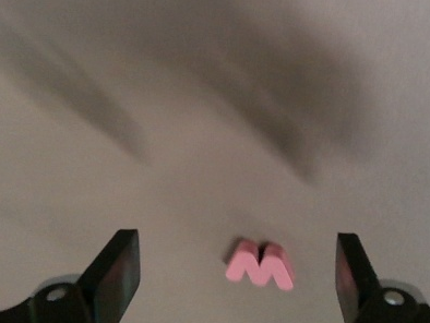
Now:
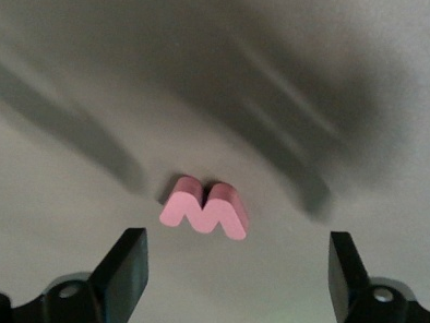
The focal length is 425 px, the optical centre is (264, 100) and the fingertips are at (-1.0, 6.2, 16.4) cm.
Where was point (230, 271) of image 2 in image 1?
[281, 318]
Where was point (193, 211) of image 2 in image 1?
[252, 267]
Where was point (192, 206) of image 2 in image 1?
[251, 263]
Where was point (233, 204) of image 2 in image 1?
[282, 260]
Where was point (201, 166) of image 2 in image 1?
[257, 231]
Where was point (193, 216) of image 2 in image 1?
[252, 272]
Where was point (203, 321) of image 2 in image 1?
out of view
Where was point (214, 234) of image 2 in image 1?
[268, 286]
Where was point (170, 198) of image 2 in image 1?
[233, 257]
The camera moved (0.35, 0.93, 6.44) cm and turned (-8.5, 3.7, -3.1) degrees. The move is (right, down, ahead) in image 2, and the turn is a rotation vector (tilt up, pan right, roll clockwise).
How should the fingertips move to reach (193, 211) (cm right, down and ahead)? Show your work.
Match in image 1: (252, 267)
Lens distortion: small
Corrected for the turn = (252, 267) rotated by (8.5, -3.7, 3.1) degrees = (219, 197)
Disparity in x = 219 - 193 = 26 px
Pixels from centre = 219 - 264 = -45 px
Depth = (focal length * move right - pixels from centre * move ahead) / disparity = (425 * 0.35 - (-45) * 6.44) / 26 = (148.75 - (-289.8)) / 26 = 438.55 / 26 = 16.9 cm
Right of the camera = (x - centre x) * depth / focal length = (193 - 264) * 16.9 / 425 = -2.8 cm
Down from the camera = (y - centre y) * depth / focal length = (211 - 100) * 16.9 / 425 = 4.4 cm
Offset = (right, down, depth) - fingertips = (-2.8, 4.4, 16.9) - (-1.0, 6.2, 16.4) = (-1.8, -1.8, 0.5) cm
Between the fingers? maybe
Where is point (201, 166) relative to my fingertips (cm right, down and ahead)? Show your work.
Match in image 1: (257, 231)
Lens distortion: small
Corrected for the turn = (257, 231) rotated by (8.5, -3.7, 3.1) degrees = (225, 164)
Disparity in x = 225 - 201 = 24 px
Pixels from centre = 225 - 264 = -39 px
Depth = (focal length * move right - pixels from centre * move ahead) / disparity = (425 * 0.35 - (-39) * 6.44) / 24 = (148.75 - (-251.16)) / 24 = 399.91 / 24 = 16.7 cm
Right of the camera = (x - centre x) * depth / focal length = (201 - 264) * 16.7 / 425 = -2.5 cm
Down from the camera = (y - centre y) * depth / focal length = (166 - 100) * 16.7 / 425 = 2.6 cm
Offset = (right, down, depth) - fingertips = (-2.5, 2.6, 16.7) - (-1.0, 6.2, 16.4) = (-1.5, -3.6, 0.3) cm
Between the fingers? no
